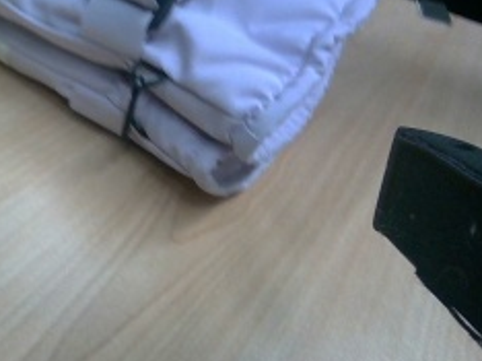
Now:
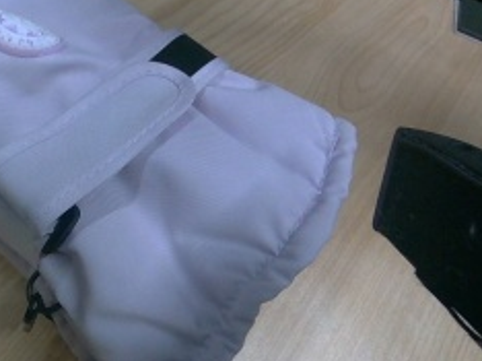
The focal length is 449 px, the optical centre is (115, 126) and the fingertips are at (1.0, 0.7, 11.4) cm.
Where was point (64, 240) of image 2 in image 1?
[165, 16]
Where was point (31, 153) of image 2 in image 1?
out of view
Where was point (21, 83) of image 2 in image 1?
out of view
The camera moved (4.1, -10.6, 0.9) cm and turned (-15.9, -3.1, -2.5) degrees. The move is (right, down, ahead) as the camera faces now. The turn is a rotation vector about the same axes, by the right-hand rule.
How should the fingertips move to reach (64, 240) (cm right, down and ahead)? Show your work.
Same point in image 1: (165, 16)
Lens distortion: small
Corrected for the turn = (165, 16) rotated by (15.9, 3.1, 2.5) degrees = (206, -128)
Disparity in y = -128 - 240 = -368 px
Pixels from centre = -128 - 126 = -254 px
Depth = (focal length * move down - pixels from centre * move ahead) / disparity = (449 * (-10.6) - (-254) * 0.9) / (-368) = (-4759.4 - (-228.6)) / (-368) = -4530.8 / (-368) = 12.3 cm
Right of the camera = (x - centre x) * depth / focal length = (64 - 115) * 12.3 / 449 = -1.4 cm
Down from the camera = (y - centre y) * depth / focal length = (240 - 126) * 12.3 / 449 = 3.1 cm
From the fingertips = (right, down, depth) - fingertips = (-1.4, 3.1, 12.3) - (1.0, 0.7, 11.4) = (-2.4, 2.4, 0.9) cm
If I closed now, would that point be between the fingertips? no
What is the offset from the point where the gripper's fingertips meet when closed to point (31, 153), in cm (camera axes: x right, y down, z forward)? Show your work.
Same point in image 1: out of view, so can't triangulate
Depth by eye ≈ 12.7 cm
Right of the camera = (x - centre x) * depth / focal length = (31 - 115) * 12.7 / 449 = -2.4 cm
Down from the camera = (y - centre y) * depth / focal length = (153 - 126) * 12.7 / 449 = 0.8 cm
From the fingertips = (right, down, depth) - fingertips = (-2.4, 0.8, 12.7) - (1.0, 0.7, 11.4) = (-3.4, 0.1, 1.3) cm
If I closed now, would that point be between the fingertips? maybe
